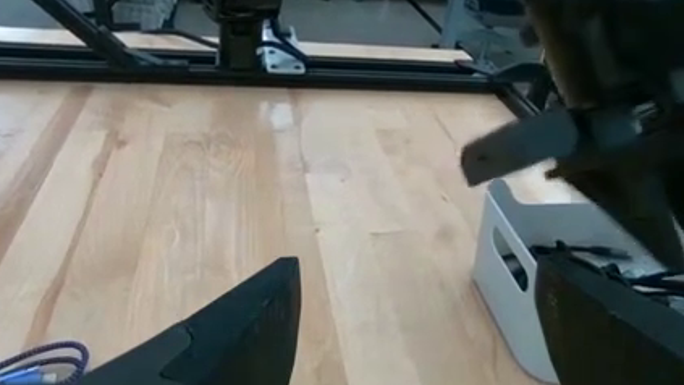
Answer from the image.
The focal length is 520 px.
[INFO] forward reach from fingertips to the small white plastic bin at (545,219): 288 mm.
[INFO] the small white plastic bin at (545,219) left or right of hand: Right.
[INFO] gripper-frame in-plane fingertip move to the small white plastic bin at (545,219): 134 mm right; 116 mm down.
